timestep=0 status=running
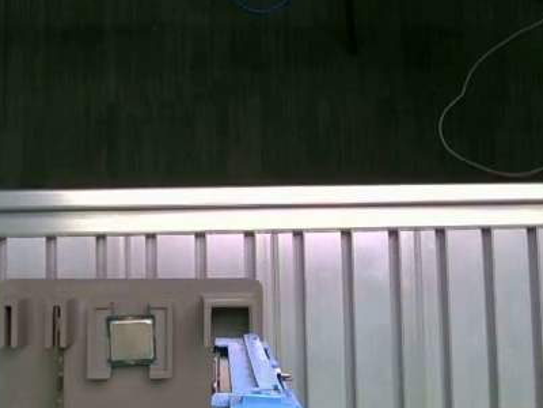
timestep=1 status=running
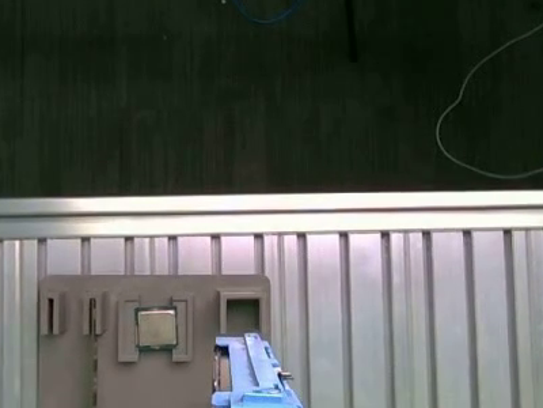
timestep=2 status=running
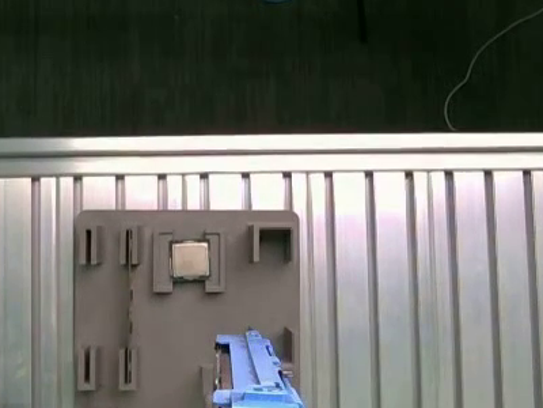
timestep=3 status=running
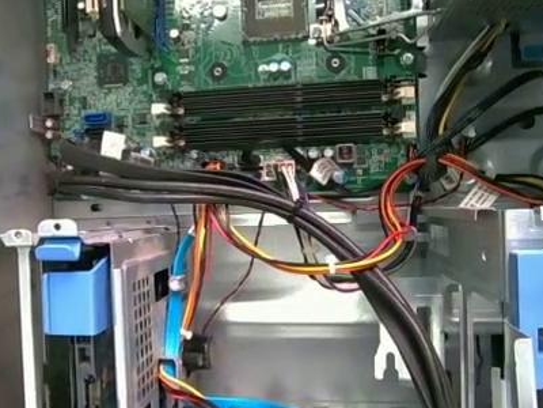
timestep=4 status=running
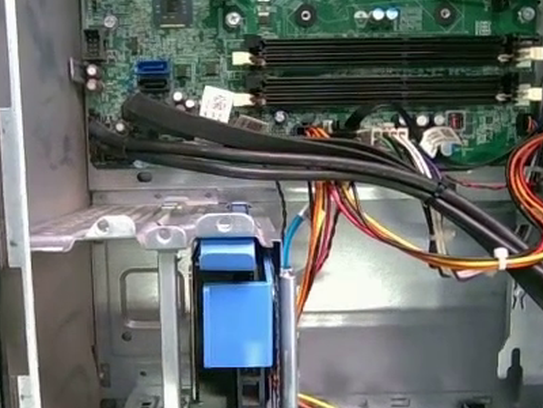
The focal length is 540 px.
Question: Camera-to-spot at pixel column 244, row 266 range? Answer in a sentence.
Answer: It's roughly 0.16m from the lens.

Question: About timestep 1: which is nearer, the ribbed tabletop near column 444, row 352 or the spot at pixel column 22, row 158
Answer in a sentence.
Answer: The ribbed tabletop near column 444, row 352 is in front.

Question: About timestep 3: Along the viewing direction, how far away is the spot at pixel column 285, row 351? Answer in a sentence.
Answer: I'd say 0.36m.

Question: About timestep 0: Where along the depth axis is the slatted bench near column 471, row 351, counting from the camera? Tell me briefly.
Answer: Close to 0.45m.

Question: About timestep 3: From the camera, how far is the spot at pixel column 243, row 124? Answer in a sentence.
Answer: It's about 0.34m away.

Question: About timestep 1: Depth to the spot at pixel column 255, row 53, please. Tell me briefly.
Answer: Approximately 1.37m.

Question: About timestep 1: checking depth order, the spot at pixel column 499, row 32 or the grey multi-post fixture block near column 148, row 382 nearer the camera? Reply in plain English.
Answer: The grey multi-post fixture block near column 148, row 382, by the look of it.

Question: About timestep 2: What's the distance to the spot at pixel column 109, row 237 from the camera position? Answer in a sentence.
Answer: It's roughly 0.48m from the lens.

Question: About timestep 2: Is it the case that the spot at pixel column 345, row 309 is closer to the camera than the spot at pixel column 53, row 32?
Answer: yes

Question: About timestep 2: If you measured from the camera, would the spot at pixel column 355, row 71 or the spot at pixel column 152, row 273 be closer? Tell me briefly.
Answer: Closer: the spot at pixel column 152, row 273

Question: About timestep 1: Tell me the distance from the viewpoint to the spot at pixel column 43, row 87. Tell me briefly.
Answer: Looks like 1.29m.

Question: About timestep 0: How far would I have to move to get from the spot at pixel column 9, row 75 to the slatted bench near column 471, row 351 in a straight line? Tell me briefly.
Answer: ~1.17m

